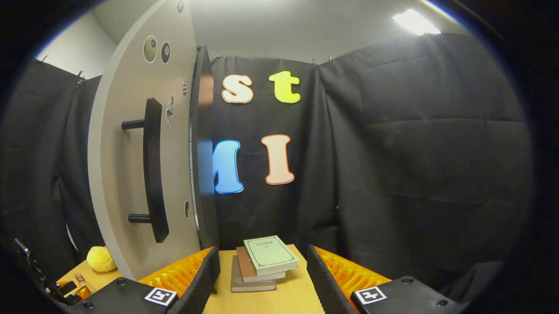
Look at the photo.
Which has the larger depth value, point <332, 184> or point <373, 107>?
Point <332, 184>
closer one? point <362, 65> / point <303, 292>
Point <303, 292>
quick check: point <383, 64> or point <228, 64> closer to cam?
Point <383, 64>
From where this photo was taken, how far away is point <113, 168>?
8.9 centimeters
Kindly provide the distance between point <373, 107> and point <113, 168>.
90.5 centimeters
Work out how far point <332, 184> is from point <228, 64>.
95.6 centimeters
